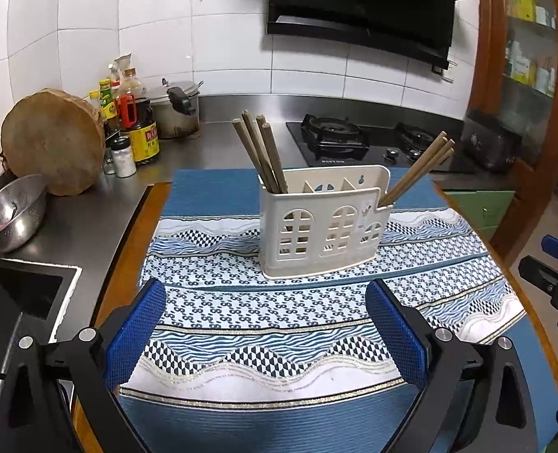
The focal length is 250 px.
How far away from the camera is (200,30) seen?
0.740 meters

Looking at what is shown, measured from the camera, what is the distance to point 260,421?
0.213 meters

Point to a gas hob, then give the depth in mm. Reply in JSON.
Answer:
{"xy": [366, 144], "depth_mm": 829}

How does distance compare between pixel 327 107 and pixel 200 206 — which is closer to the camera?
pixel 200 206

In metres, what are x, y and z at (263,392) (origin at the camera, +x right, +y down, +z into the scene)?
(-0.015, 0.188, 0.240)

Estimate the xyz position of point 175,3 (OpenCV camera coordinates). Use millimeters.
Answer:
(-395, -874, 636)

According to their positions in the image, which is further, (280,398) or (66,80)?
(66,80)

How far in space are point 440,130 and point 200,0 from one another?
1.345 meters

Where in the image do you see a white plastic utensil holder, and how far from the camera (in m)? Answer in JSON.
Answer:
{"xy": [323, 228], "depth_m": 0.319}

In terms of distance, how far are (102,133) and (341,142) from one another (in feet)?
2.422

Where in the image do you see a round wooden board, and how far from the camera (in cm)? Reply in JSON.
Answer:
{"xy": [54, 142], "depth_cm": 41.5}

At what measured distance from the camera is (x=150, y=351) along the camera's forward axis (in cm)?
25.8

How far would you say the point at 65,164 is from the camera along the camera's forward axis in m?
0.460

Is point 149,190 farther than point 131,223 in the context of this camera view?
Yes

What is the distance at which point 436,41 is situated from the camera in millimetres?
768

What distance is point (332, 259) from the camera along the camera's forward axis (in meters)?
0.361

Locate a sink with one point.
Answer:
[5,306]

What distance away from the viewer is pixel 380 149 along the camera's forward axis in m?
0.862

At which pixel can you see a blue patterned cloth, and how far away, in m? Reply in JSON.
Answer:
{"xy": [304, 314], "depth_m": 0.325}

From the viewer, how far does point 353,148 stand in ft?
2.691

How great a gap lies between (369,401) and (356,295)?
0.160m

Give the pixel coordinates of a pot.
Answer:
(177, 111)

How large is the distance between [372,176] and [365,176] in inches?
0.51
